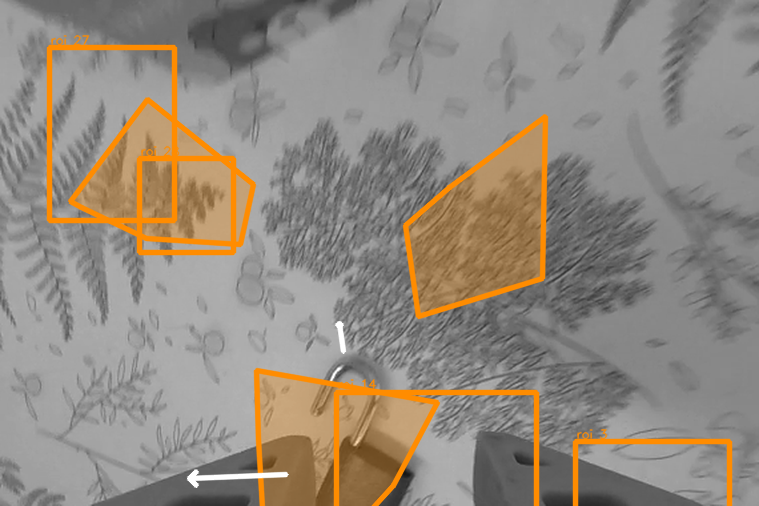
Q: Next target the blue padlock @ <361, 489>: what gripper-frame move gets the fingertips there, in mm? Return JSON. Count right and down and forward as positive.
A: {"right_mm": -10, "down_mm": 58, "forward_mm": 45}
